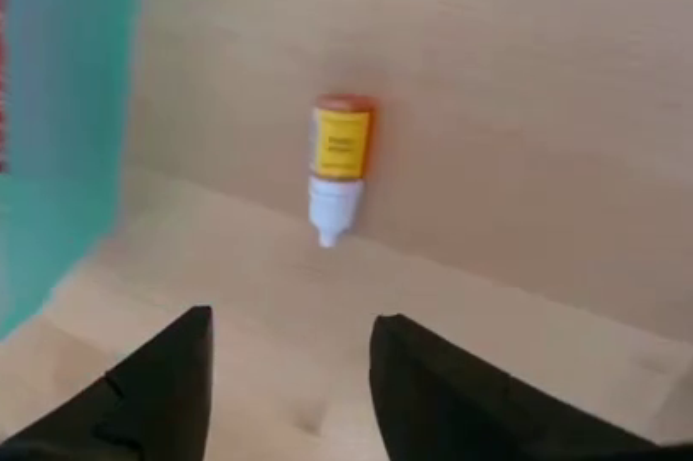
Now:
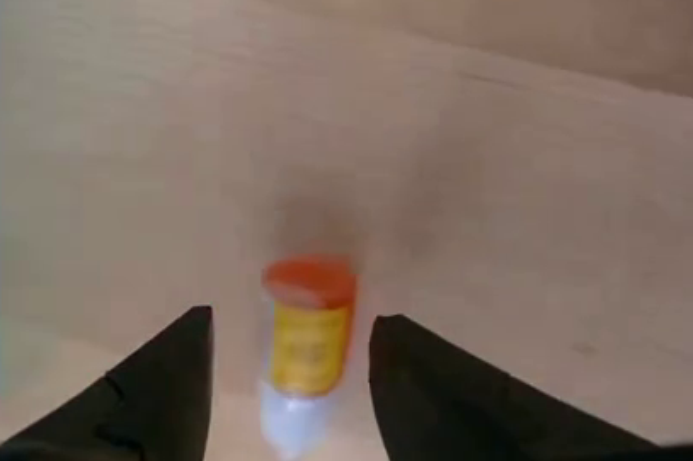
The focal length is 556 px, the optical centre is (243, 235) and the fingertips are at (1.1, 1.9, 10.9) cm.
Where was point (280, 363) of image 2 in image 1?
[323, 155]
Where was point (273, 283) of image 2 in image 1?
[320, 100]
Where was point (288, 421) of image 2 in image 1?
[329, 205]
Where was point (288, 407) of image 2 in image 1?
[329, 189]
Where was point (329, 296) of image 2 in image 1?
[358, 106]
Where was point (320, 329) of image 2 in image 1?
[351, 127]
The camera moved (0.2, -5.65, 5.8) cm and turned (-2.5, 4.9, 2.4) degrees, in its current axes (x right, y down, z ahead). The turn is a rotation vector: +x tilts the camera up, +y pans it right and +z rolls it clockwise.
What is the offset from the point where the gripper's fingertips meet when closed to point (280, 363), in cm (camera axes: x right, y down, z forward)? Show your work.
Match in image 1: (323, 155)
Lens distortion: small
Corrected for the turn = (323, 155) rotated by (2.5, -4.9, -2.4) degrees = (271, 129)
Parallax in y = 129 − 363 = -234 px
Pixels from centre = 129 − 235 = -106 px
Depth = (focal length × move down − pixels from centre × move ahead) / parallax = (556 × (-5.65) − (-106) × 5.8) / (-234) = (-3141.4 − (-614.8)) / (-234) = -2526.6 / (-234) = 10.8 cm
Right of the camera = (x − centre x) × depth / focal length = (280 − 243) × 10.8 / 556 = 0.7 cm
Down from the camera = (y − centre y) × depth / focal length = (363 − 235) × 10.8 / 556 = 2.5 cm
From the fingertips = (right, down, depth) − fingertips = (0.7, 2.5, 10.8) − (1.1, 1.9, 10.9) = (-0.4, 0.6, -0.1) cm
Would closing now pinch that exact spot? yes
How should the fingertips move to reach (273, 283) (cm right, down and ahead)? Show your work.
Match in image 1: (320, 100)
Lens distortion: small
Corrected for the turn = (320, 100) rotated by (2.5, -4.9, -2.4) degrees = (266, 73)
Parallax in y = 73 − 283 = -210 px
Pixels from centre = 73 − 235 = -162 px
Depth = (focal length × move down − pixels from centre × move ahead) / parallax = (556 × (-5.65) − (-162) × 5.8) / (-210) = (-3141.4 − (-939.6)) / (-210) = -2201.8 / (-210) = 10.5 cm
Right of the camera = (x − centre x) × depth / focal length = (273 − 243) × 10.5 / 556 = 0.6 cm
Down from the camera = (y − centre y) × depth / focal length = (283 − 235) × 10.5 / 556 = 0.9 cm
From the fingertips = (right, down, depth) − fingertips = (0.6, 0.9, 10.5) − (1.1, 1.9, 10.9) = (-0.5, -1.0, -0.4) cm
Would closing now pinch that exact spot? maybe
